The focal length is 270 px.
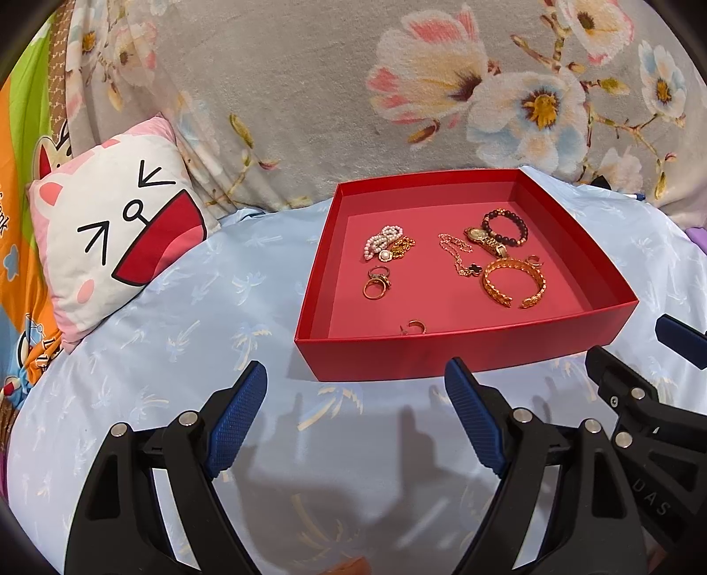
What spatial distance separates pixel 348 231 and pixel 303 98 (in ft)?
0.731

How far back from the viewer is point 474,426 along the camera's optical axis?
0.076 m

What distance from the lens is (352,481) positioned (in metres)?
0.120

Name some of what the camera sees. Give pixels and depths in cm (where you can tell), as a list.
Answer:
- grey floral blanket (332,89): 31.6 cm
- black bead bracelet (506,228)
- white cat-face pillow (115,230)
- gold watch (486,239): 25.8 cm
- gold cuff bracelet (515,278)
- black clover (476,270): 23.1 cm

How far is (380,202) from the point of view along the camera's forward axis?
0.337 m

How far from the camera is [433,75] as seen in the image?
10.97 inches

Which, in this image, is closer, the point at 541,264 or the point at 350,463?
the point at 350,463

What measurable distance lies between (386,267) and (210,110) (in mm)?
404

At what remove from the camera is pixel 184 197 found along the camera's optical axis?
0.376 m

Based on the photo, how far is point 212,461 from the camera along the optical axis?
0.187 ft

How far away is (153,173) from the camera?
33.4 cm

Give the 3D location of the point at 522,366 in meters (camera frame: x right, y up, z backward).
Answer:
(0.116, -0.054, -0.155)

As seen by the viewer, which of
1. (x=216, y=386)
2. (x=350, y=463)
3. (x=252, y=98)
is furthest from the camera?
(x=252, y=98)

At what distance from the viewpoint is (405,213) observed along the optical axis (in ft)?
1.085

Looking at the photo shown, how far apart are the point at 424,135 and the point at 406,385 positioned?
0.354 m

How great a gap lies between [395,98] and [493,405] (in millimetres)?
391

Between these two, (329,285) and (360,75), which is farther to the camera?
(360,75)

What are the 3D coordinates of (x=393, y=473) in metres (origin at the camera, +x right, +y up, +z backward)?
(0.021, -0.100, -0.121)
